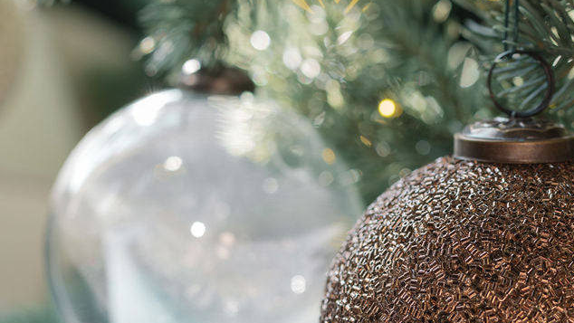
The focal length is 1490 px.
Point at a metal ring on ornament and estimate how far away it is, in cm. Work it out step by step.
Pixel: (547, 90)
Edges: (500, 53), (543, 111)
Apparent span = √((543 - 500)² + (111 - 53)²) = 72 px
True span ≈ 2.0 cm
Distance = focal length · true span / apparent span = 1490 · 2.0 / 72 = 41.4 cm
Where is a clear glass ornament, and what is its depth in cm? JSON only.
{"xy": [196, 251], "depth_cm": 48.4}
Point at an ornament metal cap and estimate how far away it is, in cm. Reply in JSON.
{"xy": [515, 141], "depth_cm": 38.3}
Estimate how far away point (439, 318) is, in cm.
36.0
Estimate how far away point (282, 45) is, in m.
0.567
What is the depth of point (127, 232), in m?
0.485
